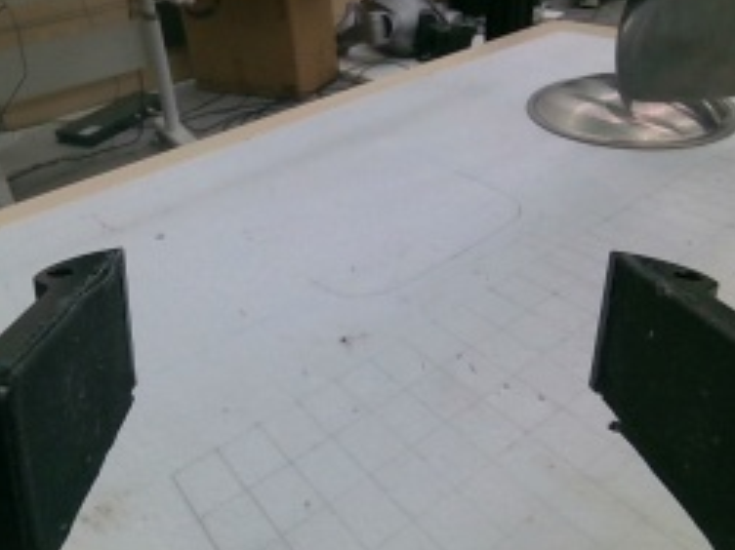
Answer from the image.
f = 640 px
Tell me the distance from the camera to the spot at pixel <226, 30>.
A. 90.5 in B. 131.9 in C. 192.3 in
A
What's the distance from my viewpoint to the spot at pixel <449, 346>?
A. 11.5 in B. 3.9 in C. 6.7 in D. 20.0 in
A
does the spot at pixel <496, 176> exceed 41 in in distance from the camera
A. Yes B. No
B
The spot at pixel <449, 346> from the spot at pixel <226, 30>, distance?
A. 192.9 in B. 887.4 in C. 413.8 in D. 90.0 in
D
